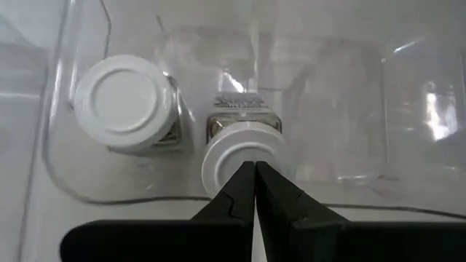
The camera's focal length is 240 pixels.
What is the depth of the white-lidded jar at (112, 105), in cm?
10.6
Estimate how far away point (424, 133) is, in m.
0.23
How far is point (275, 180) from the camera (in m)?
0.08
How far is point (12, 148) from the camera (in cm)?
20.8
